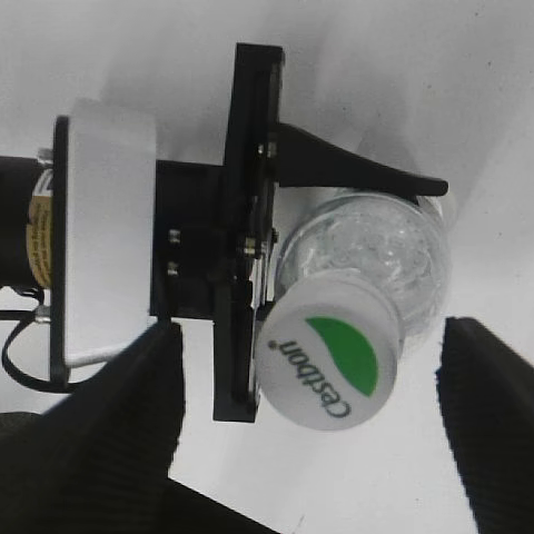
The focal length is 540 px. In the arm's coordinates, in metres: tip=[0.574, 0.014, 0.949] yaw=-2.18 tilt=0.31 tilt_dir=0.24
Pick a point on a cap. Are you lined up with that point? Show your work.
Cap: pixel (330, 352)
Spot straight below the gripper: (313, 361)
Gap right in the picture ≈ 0.006 m
Gap up in the picture ≈ 0.007 m
Picture right, in the arm's axes = (cos(yaw), sin(yaw)) = (cos(-2.18), sin(-2.18)) = (-0.572, -0.820)
Picture up, in the arm's axes = (-sin(yaw), cos(yaw)) = (0.820, -0.572)
Move = gap right × picture right + gap up × picture up = 0.006 × (-0.572, -0.820) + 0.007 × (0.820, -0.572) = (0.002, -0.009) m
Target = tip + move = (0.574, 0.014) + (0.002, -0.009) = (0.576, 0.005) m
Length of the move = √(0.002² + (-0.009)²) = 0.009 m
Lined up (within 0.02 m)? 0.009 < 0.02, so yes
